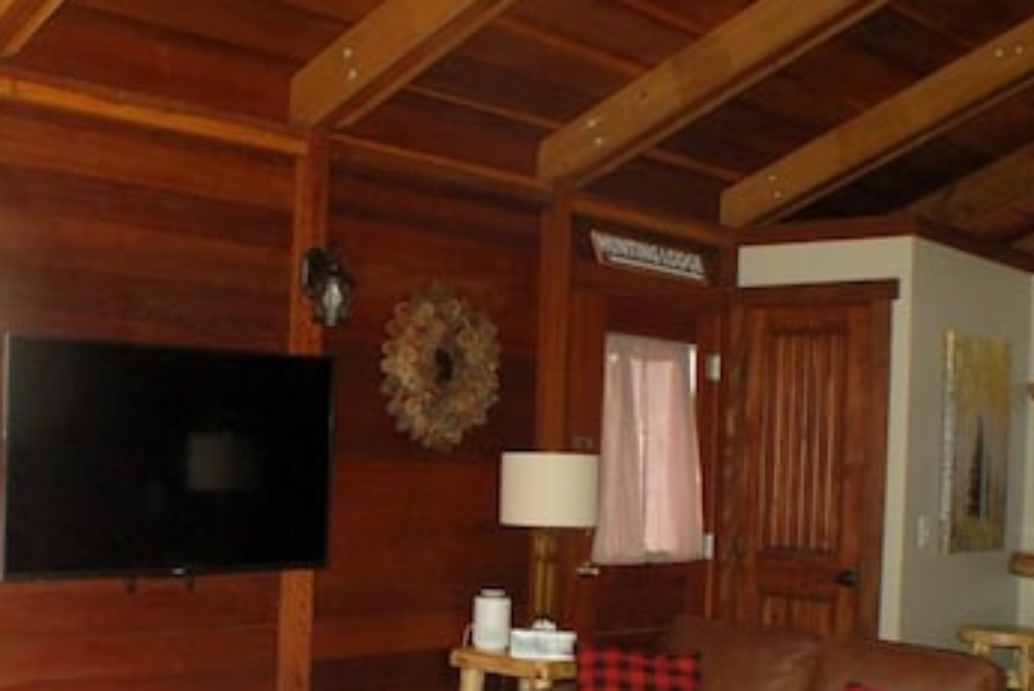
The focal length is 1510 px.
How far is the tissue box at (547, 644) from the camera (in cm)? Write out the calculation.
Edges: (509, 642), (575, 646)
Real span ≈ 23.3 cm
Span in the image = √((575 − 509)² + (646 − 642)²) = 66 px
Depth = focal length × real span ÷ span in the image = 1510 × 23.3 ÷ 66 = 533.1 cm
